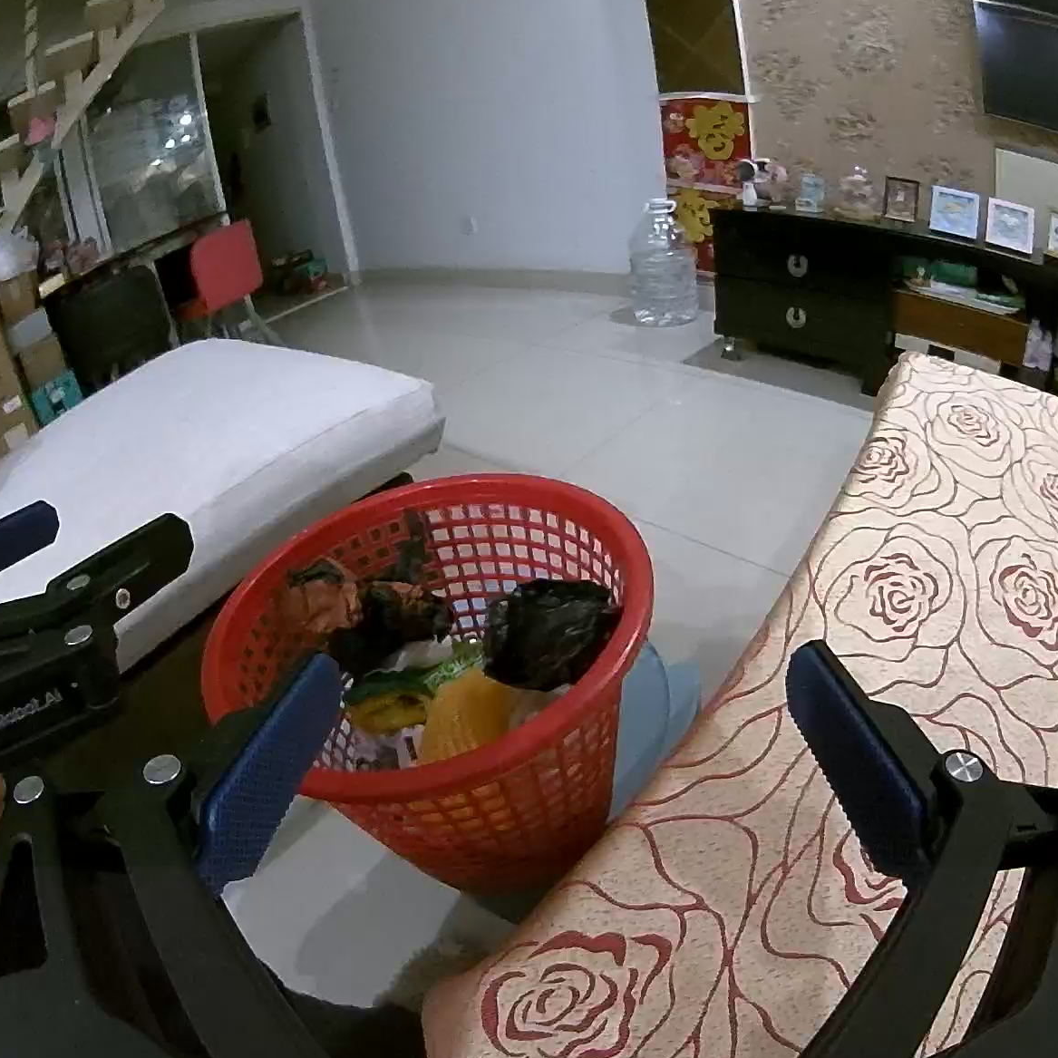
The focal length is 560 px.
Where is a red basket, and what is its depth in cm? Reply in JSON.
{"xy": [500, 816], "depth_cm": 19.0}
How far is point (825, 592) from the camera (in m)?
0.288
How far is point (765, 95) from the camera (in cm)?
135.6
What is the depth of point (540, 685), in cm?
22.0
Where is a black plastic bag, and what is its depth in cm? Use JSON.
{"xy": [546, 636], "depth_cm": 21.7}
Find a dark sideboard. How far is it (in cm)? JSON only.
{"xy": [802, 285], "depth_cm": 125.4}
